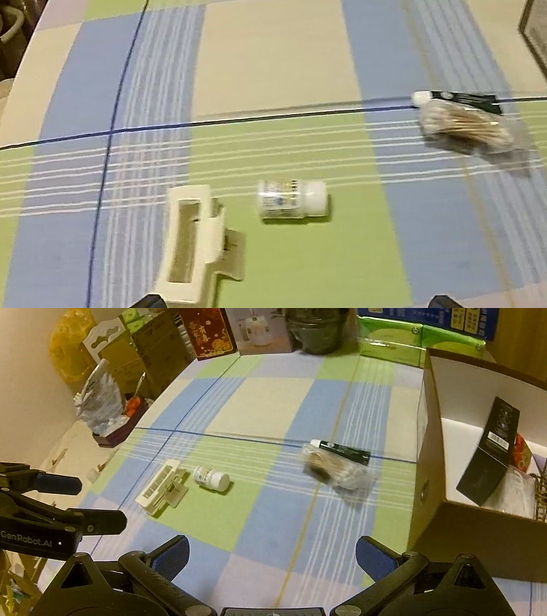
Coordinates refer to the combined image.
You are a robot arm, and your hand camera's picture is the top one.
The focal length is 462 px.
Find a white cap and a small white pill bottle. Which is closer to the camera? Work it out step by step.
White cap: pixel (420, 99), depth ≈ 37.8 cm
Small white pill bottle: pixel (293, 199), depth ≈ 30.9 cm
Depths: 30.9 < 37.8
Closer: small white pill bottle
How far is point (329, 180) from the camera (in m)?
0.347
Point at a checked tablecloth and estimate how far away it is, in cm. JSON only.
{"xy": [283, 56], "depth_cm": 42.0}
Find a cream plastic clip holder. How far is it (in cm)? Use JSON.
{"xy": [194, 254], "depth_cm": 29.4}
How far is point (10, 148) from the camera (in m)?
0.369
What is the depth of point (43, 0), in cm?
140.7
